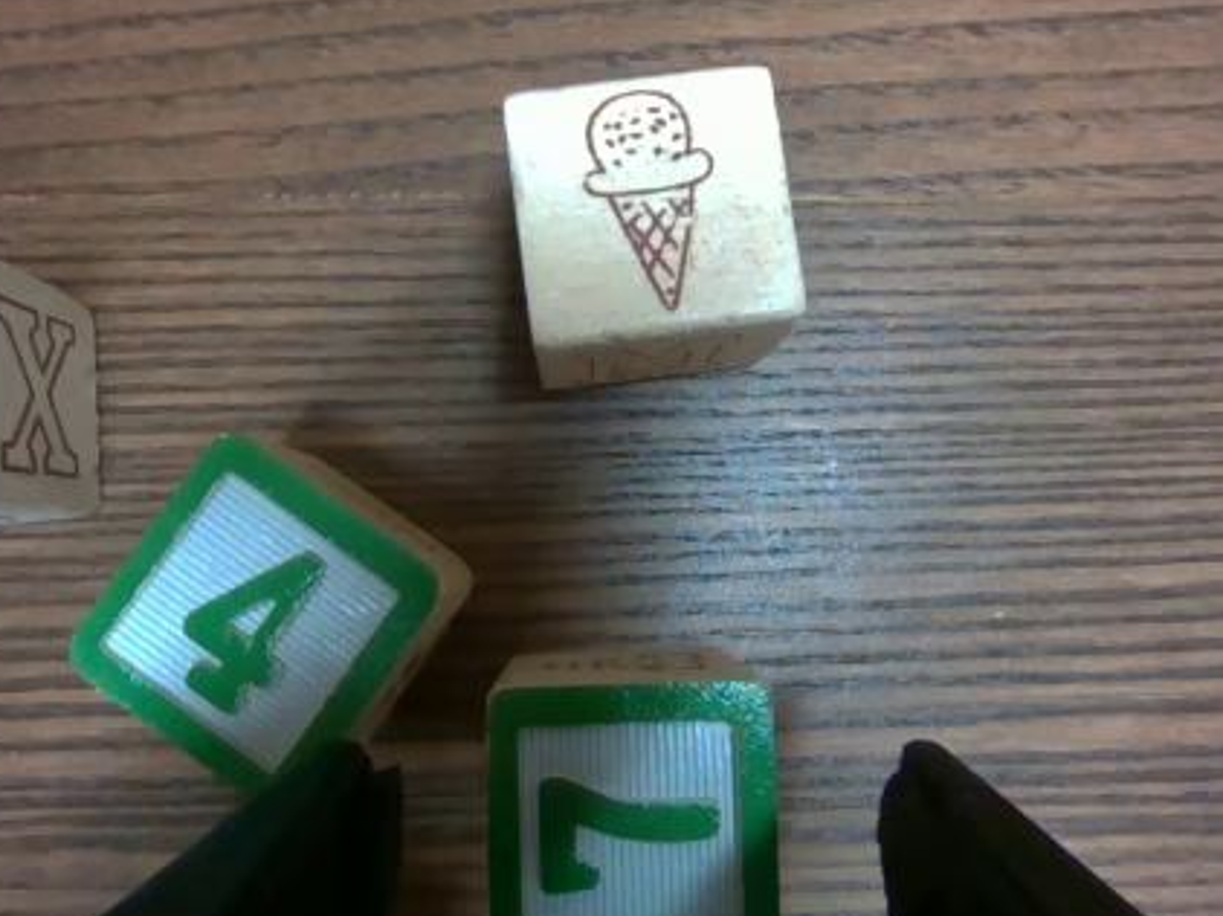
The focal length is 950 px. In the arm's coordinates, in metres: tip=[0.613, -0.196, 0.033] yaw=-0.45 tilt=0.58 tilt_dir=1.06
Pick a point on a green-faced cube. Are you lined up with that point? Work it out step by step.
Green-faced cube: at (636, 789)
Where the gripper would land: (597, 794)
Error right in the picture ≈ 0.004 m
Error up in the picture ≈ 0.000 m
Picture right, in the arm's axes = (cos(yaw), sin(yaw)) = (cos(-0.45), sin(-0.45)) = (0.900, -0.435)
Picture up, in the arm's axes = (-sin(yaw), cos(yaw)) = (0.435, 0.900)
Move = error right · picture right + error up · picture up = 0.004 · (0.900, -0.435) + 0.000 · (0.435, 0.900) = (0.004, -0.002) m
Target = tip + move = (0.613, -0.196) + (0.004, -0.002) = (0.617, -0.198) m
Length of the move = √(0.004² + (-0.002)²) = 0.004 m
Lined up (within 0.02 m)? 0.004 < 0.02, so yes
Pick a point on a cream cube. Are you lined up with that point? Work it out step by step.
Cream cube: at (647, 160)
Where the gripper would land: (597, 794)
Error right in the picture ≈ 0.004 m
Error up in the picture ≈ 0.067 m
Picture right, in the arm's axes = (cos(yaw), sin(yaw)) = (cos(-0.45), sin(-0.45)) = (0.900, -0.435)
Picture up, in the arm's axes = (-sin(yaw), cos(yaw)) = (0.435, 0.900)
Move = error right · picture right + error up · picture up = 0.004 · (0.900, -0.435) + 0.067 · (0.435, 0.900) = (0.033, 0.059) m
Target = tip + move = (0.613, -0.196) + (0.033, 0.059) = (0.646, -0.137) m
Length of the move = √(0.033² + 0.059²) = 0.068 m
Lined up (within 0.02 m)? 0.068 ≥ 0.02, so no
